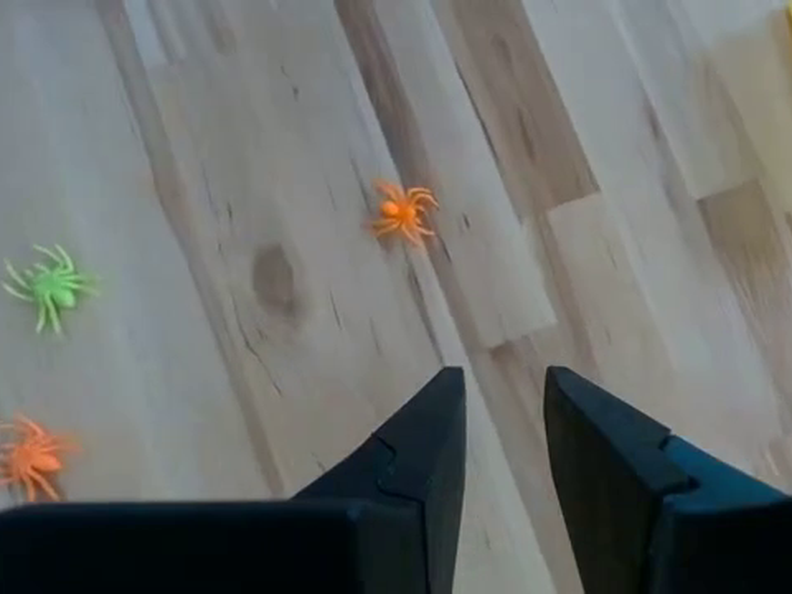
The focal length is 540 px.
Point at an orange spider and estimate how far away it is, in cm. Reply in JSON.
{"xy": [28, 456], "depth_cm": 20.0}
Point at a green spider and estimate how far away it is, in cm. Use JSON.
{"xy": [50, 286], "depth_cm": 21.0}
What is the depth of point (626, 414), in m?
0.083
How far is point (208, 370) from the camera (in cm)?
21.5
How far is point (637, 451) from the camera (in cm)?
7.0
